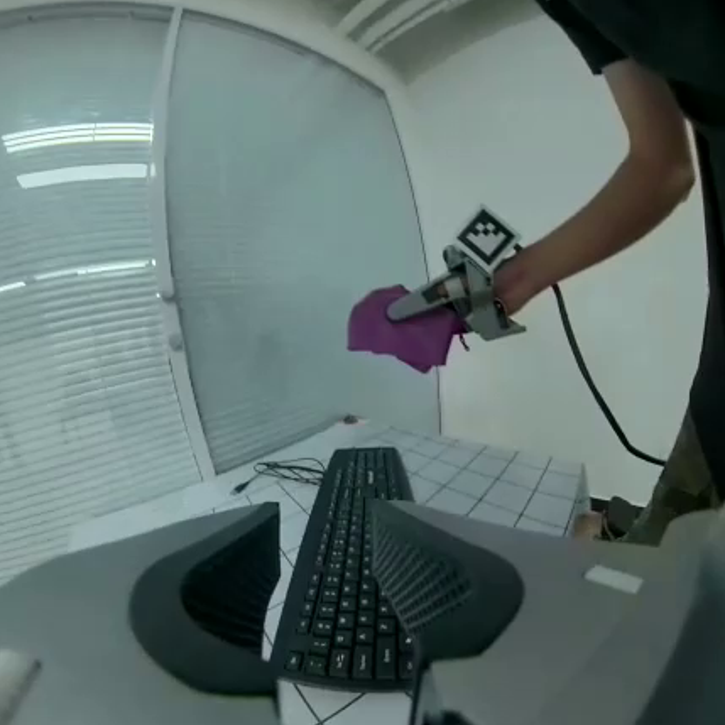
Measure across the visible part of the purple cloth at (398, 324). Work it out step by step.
Physical span: about 14.8 cm
Edge pixels: (351, 310), (450, 340)
Apparent span = sqrt((450 - 351)^2 + (340 - 310)^2) = 103 px
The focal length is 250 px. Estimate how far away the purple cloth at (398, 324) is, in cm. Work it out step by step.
Distance = focal length * physical span / apparent span = 250 * 14.8 / 103 = 35.9 cm
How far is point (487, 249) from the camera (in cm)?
25.5
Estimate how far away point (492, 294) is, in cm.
27.7
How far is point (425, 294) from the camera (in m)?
0.316
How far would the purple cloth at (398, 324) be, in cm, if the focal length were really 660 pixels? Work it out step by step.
Distance = focal length * physical span / apparent span = 660 * 14.8 / 103 = 94.8 cm
